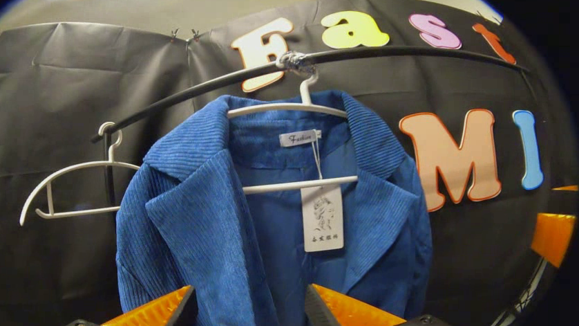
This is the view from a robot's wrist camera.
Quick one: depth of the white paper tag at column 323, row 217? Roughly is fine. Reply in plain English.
The camera sees the white paper tag at column 323, row 217 at a depth of 24cm.
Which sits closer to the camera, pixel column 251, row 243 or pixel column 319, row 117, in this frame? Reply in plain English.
Looking at pixel column 251, row 243 and pixel column 319, row 117, what sits nearer the lens is pixel column 251, row 243.
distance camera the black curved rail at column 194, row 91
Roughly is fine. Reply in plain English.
The distance between the lens and the black curved rail at column 194, row 91 is 28cm.
